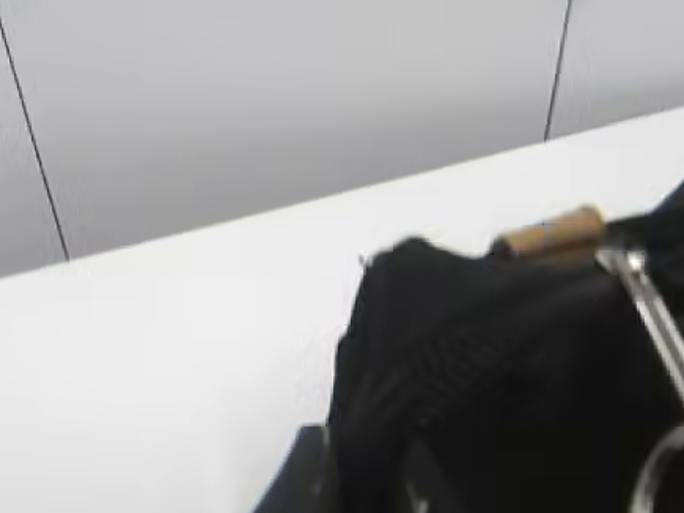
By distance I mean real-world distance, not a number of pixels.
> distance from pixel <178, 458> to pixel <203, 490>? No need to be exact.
around 2 cm
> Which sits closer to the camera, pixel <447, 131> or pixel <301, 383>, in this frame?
pixel <301, 383>
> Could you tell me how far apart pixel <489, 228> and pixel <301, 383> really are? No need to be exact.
around 18 cm
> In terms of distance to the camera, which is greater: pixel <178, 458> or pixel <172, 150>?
pixel <172, 150>
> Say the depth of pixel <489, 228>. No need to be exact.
around 50 cm
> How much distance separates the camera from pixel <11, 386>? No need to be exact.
around 40 cm
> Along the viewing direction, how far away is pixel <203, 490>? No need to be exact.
around 35 cm
